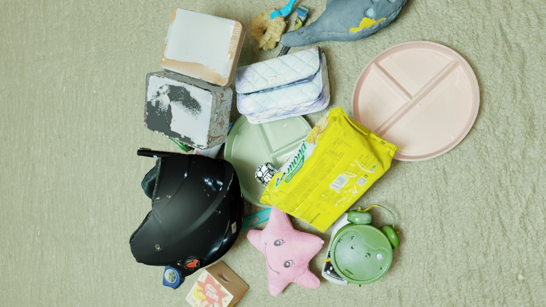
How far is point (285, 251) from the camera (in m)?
0.79
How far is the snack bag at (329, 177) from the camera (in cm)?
74.7
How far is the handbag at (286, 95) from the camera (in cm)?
82.2
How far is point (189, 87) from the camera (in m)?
0.77
